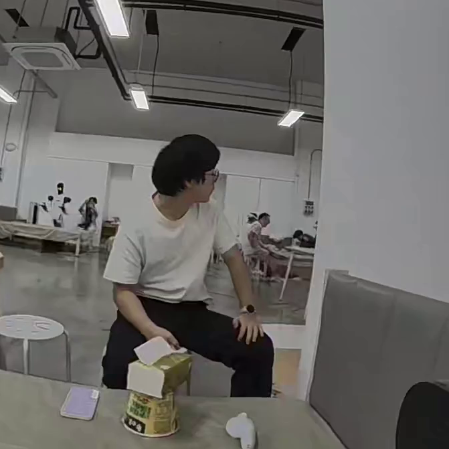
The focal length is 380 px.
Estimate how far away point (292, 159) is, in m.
9.81
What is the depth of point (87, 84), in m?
9.59
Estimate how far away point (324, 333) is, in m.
0.93
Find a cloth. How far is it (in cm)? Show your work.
Location: (161, 257)
Opposite edges: (149, 297), (191, 207)
Span in the image = √((191 - 149)² + (297 - 207)²) = 99 px
Physical span ≈ 38.1 cm
Depth = focal length · physical span / span in the image = 380 · 38.1 / 99 = 146.2 cm
